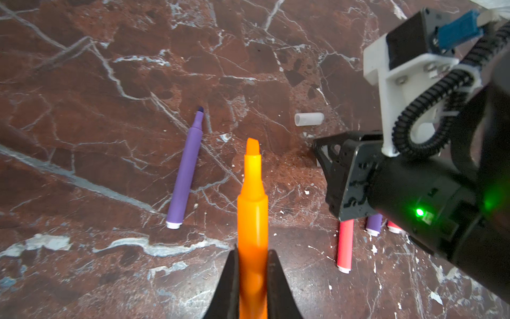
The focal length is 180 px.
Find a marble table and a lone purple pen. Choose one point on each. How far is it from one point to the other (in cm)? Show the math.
Marble table: pixel (82, 82), depth: about 18.2 cm
Lone purple pen: pixel (186, 171), depth: about 18.6 cm
Gap in the image plane: about 13.4 cm
Depth gap = 18.6 - 18.2 = 0.4 cm
Straight-line distance = sqrt(gap in the image plane^2 + depth gap^2) = sqrt(13.4^2 + 0.4^2) = 13.4 cm
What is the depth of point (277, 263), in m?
0.076
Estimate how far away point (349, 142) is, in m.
0.138
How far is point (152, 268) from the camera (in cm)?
17.8
